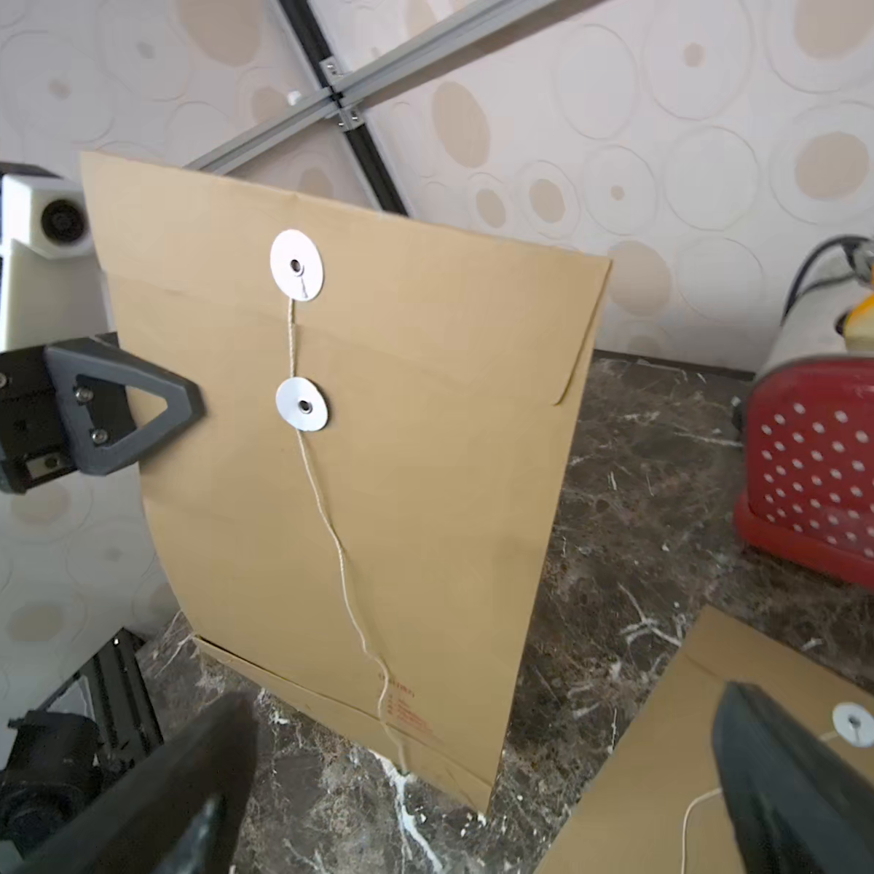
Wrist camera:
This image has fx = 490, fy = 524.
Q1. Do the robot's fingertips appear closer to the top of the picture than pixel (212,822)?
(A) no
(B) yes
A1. B

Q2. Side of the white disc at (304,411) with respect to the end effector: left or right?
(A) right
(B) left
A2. B

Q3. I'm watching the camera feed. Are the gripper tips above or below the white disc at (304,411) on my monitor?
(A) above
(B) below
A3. B

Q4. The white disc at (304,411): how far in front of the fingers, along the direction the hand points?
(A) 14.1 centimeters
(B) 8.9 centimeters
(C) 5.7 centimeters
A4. A

